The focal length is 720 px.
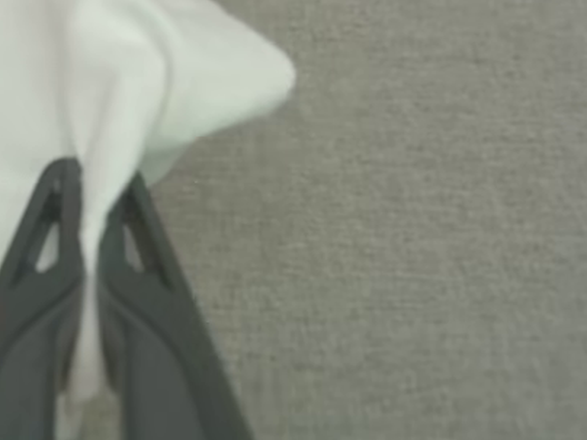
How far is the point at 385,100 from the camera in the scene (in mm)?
221

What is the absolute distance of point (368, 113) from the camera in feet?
0.710

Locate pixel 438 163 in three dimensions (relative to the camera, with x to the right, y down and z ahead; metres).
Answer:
(0.039, -0.017, 0.217)

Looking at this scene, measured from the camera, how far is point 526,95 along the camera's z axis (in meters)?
0.237

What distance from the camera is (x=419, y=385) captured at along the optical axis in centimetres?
19.1

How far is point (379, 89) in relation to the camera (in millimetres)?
222

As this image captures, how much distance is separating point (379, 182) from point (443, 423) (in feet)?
0.205

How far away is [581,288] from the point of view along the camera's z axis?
0.707 feet

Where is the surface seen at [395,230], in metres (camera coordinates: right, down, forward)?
(0.026, 0.002, 0.205)

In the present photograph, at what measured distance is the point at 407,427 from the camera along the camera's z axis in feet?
0.613

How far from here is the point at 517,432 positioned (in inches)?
7.70

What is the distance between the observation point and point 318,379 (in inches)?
7.23

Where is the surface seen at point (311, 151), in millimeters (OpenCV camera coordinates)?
(5, -19, 206)

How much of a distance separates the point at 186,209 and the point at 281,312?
3.5 cm
